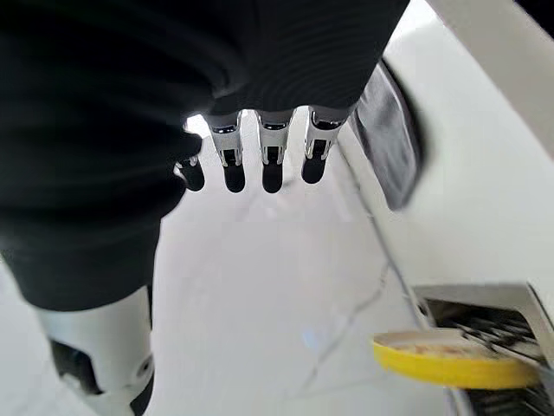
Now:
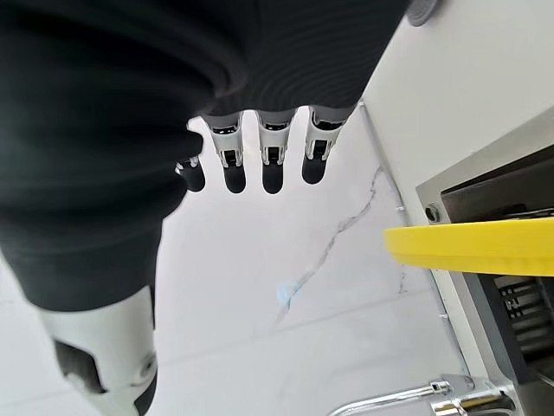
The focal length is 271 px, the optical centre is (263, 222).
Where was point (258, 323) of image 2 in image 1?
[275, 397]
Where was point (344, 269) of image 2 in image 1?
[347, 356]
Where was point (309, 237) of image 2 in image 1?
[319, 325]
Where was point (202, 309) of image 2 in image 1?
[230, 380]
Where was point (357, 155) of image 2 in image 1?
[357, 264]
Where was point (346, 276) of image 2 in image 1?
[349, 362]
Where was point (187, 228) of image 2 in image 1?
[223, 309]
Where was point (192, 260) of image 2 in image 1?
[225, 336]
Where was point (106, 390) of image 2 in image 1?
on the gripper
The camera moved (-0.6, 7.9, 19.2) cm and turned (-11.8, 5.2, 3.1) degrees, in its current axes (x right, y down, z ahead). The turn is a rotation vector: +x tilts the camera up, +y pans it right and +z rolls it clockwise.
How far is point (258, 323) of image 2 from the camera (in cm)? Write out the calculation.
Same point in image 1: (275, 397)
Lens distortion: small
Without the rotation = (275, 397) rotated by (11.8, -5.2, -3.1) degrees = (257, 326)
Disparity in y = 326 − 323 = 3 px, too small to triangulate
Depth by eye ≈ 55.6 cm
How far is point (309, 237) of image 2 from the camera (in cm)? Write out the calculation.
Same point in image 1: (319, 325)
Lens distortion: small
Without the rotation = (319, 325) rotated by (11.8, -5.2, -3.1) degrees = (295, 262)
Disparity in y = 262 − 237 = 25 px
Pixels from centre = 262 − 222 = 40 px
Depth = (focal length × move down − pixels from centre × move ahead) ÷ disparity = (271 × 7.9 − 40 × 19.2) ÷ 25 = (2140.9 − 768) ÷ 25 = 1372.9 ÷ 25 = 54.9 cm
